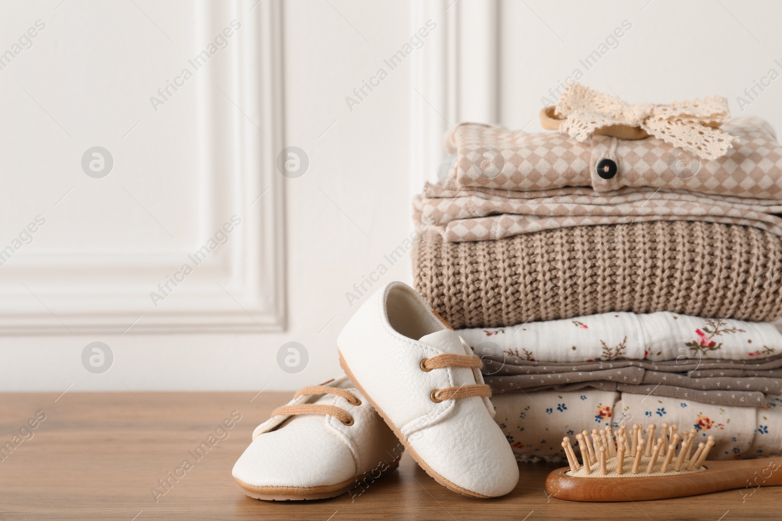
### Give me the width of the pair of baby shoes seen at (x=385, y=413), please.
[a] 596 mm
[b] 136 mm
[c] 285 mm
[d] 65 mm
[b] 136 mm

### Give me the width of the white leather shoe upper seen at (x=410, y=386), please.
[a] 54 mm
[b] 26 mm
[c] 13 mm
[a] 54 mm

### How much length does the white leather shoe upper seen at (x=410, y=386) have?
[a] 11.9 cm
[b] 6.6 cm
[a] 11.9 cm

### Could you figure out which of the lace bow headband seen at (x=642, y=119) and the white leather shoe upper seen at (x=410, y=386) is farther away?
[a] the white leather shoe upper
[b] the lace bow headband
[b] the lace bow headband

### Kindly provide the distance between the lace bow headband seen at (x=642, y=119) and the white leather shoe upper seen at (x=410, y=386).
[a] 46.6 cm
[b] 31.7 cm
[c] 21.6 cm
[c] 21.6 cm

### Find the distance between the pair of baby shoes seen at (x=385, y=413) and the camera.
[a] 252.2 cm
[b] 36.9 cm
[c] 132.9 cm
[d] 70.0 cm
[b] 36.9 cm

